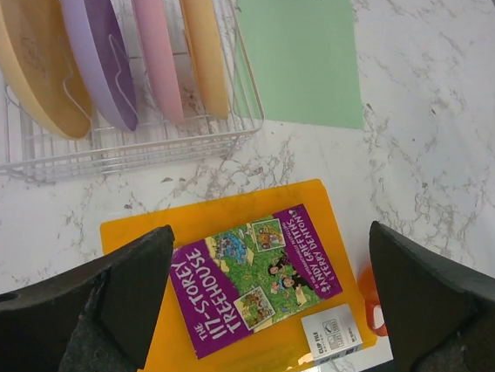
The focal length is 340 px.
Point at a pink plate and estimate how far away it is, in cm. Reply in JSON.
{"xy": [147, 2], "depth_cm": 31.9}
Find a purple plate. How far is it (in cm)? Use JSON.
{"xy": [89, 15], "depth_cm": 30.7}
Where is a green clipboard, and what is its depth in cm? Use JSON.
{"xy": [298, 34], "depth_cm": 60.2}
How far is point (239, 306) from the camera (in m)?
0.410
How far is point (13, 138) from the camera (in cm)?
44.5
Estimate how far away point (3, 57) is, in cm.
29.9
